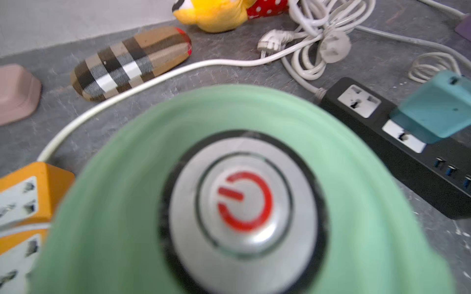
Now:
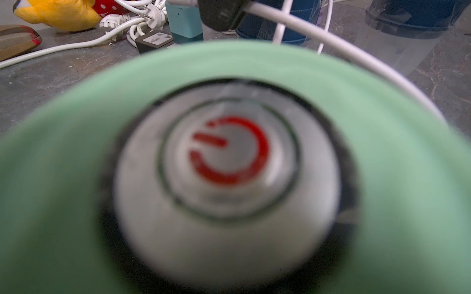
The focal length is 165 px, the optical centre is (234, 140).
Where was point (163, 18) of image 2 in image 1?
[342, 49]
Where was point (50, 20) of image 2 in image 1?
[204, 23]
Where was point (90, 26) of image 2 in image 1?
[232, 28]
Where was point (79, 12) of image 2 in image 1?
[234, 16]
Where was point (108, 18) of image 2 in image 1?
[271, 35]
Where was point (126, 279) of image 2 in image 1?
on the gripper
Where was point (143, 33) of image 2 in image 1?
[310, 64]
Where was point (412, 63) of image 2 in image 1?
out of view
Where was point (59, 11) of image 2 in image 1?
[217, 15]
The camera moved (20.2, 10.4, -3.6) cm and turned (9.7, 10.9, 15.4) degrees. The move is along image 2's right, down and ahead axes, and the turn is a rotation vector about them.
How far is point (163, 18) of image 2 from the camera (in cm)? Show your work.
Match in image 1: (342, 49)
Lens distortion: small, but non-square pixels can throw off triangulation
Estimated depth ≈ 30.1 cm
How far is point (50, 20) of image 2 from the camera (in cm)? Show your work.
Match in image 1: (204, 23)
Lens distortion: small, but non-square pixels can throw off triangulation
Estimated depth ≈ 30.4 cm
